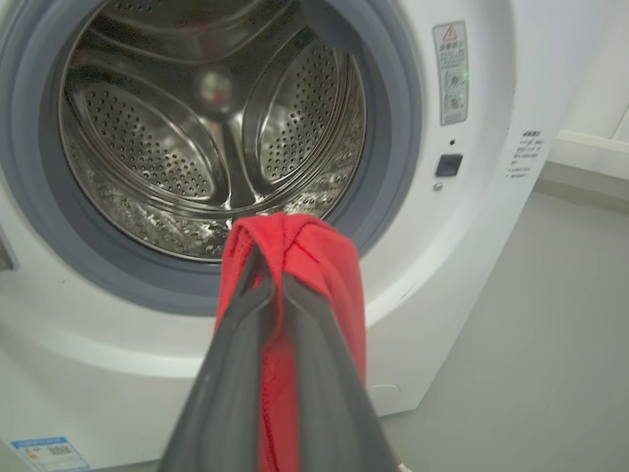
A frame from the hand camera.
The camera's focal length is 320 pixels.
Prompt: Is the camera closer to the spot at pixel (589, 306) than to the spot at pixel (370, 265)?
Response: nope

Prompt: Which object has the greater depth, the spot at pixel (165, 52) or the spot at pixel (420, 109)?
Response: spot at pixel (165, 52)

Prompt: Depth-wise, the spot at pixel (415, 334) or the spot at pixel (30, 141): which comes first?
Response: spot at pixel (30, 141)

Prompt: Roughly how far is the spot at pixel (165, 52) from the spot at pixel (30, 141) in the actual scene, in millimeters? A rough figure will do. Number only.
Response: 384

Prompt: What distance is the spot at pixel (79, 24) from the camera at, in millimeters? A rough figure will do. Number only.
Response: 187

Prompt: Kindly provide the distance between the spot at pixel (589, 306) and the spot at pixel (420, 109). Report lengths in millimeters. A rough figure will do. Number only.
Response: 912

